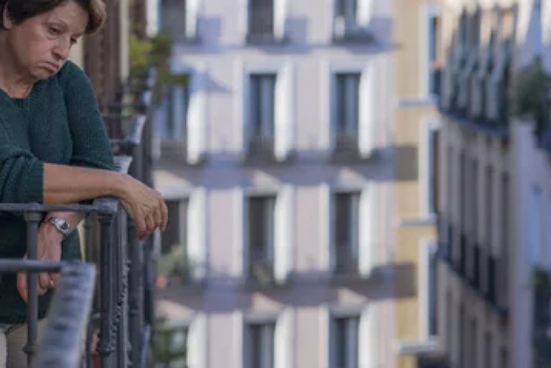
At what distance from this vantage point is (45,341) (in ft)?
9.52

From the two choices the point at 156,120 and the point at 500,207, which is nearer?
the point at 500,207

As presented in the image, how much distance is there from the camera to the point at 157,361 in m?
18.1

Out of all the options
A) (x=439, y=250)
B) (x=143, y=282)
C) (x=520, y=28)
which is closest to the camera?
(x=143, y=282)

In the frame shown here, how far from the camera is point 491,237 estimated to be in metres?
35.1

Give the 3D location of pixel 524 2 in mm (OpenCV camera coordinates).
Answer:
(3705, -2709, 32590)

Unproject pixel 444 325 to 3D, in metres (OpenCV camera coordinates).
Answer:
(3.15, 2.65, 40.92)

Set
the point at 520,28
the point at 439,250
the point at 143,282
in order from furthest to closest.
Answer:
the point at 439,250 → the point at 520,28 → the point at 143,282

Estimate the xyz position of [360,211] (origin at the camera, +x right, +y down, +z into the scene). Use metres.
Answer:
(1.73, 0.56, 44.18)

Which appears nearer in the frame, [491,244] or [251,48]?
[491,244]

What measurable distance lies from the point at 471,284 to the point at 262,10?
9.64 m

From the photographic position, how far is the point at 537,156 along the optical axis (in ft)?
103

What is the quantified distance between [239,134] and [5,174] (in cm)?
3772

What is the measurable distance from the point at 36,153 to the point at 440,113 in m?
35.9

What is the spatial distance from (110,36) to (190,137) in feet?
98.3

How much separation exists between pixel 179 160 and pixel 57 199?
3674cm

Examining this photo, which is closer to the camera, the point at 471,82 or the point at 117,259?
the point at 117,259

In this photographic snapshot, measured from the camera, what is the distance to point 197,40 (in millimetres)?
42495

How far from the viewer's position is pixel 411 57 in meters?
45.4

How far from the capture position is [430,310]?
45076 millimetres

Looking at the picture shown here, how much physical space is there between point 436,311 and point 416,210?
85.1 inches

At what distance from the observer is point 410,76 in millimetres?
45359

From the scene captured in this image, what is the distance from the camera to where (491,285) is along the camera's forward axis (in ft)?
113
